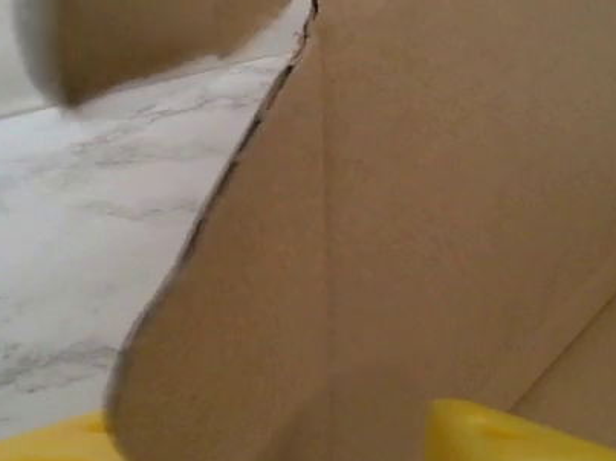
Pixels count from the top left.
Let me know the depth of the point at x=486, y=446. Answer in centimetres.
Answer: 7.4
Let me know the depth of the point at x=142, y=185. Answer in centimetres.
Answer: 36.4
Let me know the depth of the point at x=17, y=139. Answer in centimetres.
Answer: 39.2
